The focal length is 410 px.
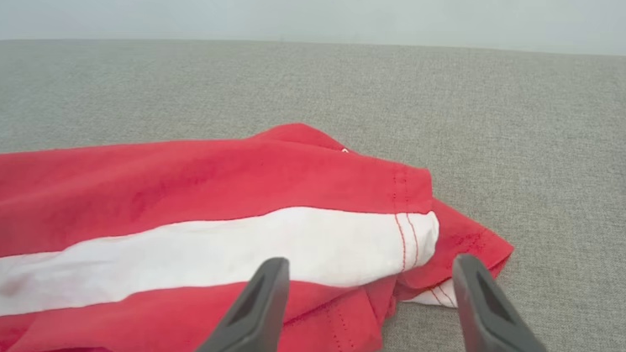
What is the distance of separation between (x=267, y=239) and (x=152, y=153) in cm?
9.2

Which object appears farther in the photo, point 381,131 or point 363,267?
point 381,131

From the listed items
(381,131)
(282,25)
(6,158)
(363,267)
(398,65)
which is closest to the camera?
(363,267)

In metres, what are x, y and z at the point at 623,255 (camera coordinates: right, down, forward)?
(0.170, 0.041, 0.195)

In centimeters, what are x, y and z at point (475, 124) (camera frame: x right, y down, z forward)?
(11.9, -3.9, 29.8)

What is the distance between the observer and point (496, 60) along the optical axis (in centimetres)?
37.8

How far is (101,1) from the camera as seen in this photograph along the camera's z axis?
0.683 metres

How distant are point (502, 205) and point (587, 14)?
0.394 meters

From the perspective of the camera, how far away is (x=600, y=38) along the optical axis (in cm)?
49.2

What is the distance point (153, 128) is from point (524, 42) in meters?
0.454

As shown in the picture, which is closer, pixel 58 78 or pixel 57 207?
pixel 57 207

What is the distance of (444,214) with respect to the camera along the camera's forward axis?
206 millimetres

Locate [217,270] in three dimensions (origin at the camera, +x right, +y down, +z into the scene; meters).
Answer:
(-0.040, 0.039, 0.175)

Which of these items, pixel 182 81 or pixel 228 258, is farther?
pixel 182 81

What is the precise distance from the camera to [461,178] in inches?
10.08

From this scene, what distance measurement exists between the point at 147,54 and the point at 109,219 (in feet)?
0.958

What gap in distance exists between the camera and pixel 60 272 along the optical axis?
0.695 feet

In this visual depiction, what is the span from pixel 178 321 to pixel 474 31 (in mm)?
521

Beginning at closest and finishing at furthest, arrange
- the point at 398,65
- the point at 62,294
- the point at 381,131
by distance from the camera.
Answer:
1. the point at 62,294
2. the point at 381,131
3. the point at 398,65

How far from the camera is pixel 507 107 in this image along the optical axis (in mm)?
310

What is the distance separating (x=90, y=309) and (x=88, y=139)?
191mm

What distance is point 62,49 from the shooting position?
507 mm

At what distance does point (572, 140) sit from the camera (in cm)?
27.0
